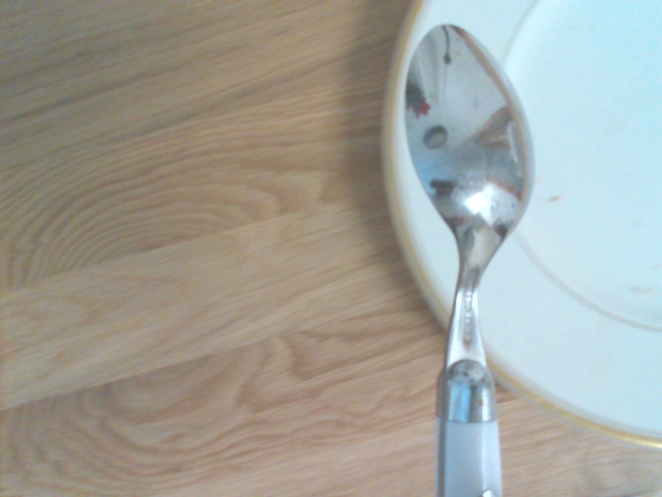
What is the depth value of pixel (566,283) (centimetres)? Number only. 26.3
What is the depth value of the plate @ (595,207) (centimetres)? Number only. 26.7
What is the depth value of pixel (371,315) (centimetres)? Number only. 27.4
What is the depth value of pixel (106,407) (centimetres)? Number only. 27.3
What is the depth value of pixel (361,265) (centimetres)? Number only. 27.6
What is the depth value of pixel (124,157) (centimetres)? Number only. 28.2
